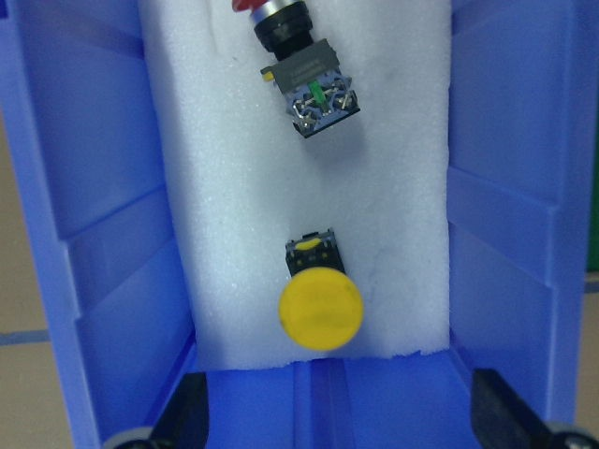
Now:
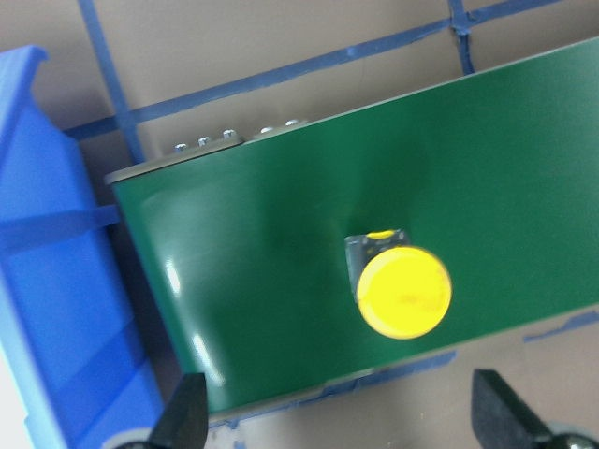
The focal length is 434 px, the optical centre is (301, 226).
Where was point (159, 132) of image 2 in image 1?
out of view
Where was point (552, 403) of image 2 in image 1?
out of view
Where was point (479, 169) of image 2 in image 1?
out of view
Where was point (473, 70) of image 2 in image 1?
out of view
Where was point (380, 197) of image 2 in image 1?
out of view
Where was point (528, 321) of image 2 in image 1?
out of view
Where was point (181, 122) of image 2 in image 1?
out of view
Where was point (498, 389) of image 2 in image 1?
on the gripper
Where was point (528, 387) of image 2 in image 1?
out of view
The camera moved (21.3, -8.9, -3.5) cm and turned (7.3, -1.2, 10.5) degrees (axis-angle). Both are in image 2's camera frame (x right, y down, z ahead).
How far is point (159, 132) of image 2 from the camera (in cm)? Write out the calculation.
In image 1: out of view, so can't triangulate
Depth by eye ≈ 30.9 cm
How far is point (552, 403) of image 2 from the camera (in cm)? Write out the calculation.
In image 1: out of view, so can't triangulate
Depth by eye ≈ 34.3 cm
